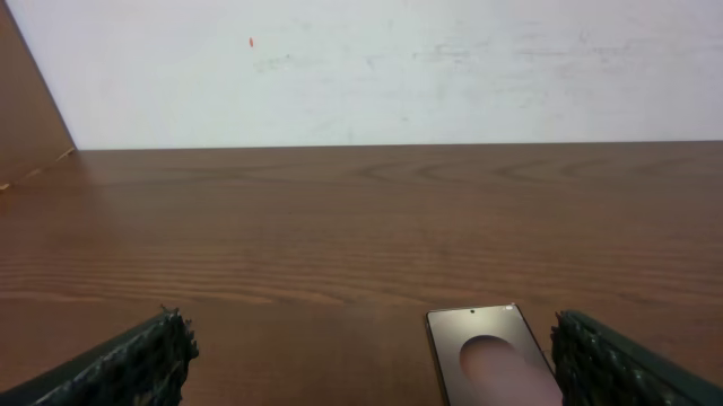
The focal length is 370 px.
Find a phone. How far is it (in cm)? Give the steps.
Position in the image: (493, 367)
Opposite edges: (436, 363), (541, 354)
Size in the image = sqrt((541 - 436)^2 + (363 - 354)^2) = 105 px
Physical size ≈ 7.9 cm
Distance = focal length * physical size / size in the image = 370 * 7.9 / 105 = 27.8 cm
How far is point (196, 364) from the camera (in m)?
0.275
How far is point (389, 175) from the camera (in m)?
0.522
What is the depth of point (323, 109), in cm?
58.7
